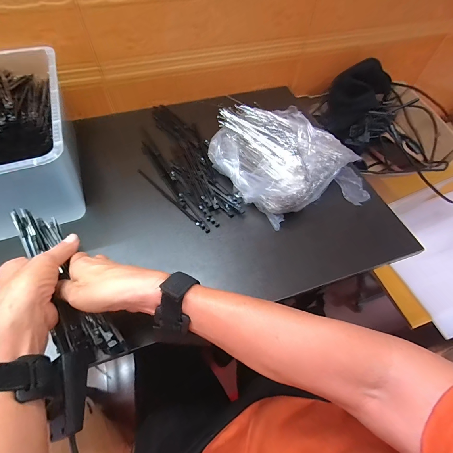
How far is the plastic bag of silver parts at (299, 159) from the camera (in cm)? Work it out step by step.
Edges: (249, 107), (356, 205)
Physical size ~ 26.4 cm
Size in pixels = sqrt((356 - 249)**2 + (205 - 107)**2) = 145 px
Focal length ~ 260 px
Distance from the camera = focal length * physical size / size in pixels = 260 * 26.4 / 145 = 47.3 cm
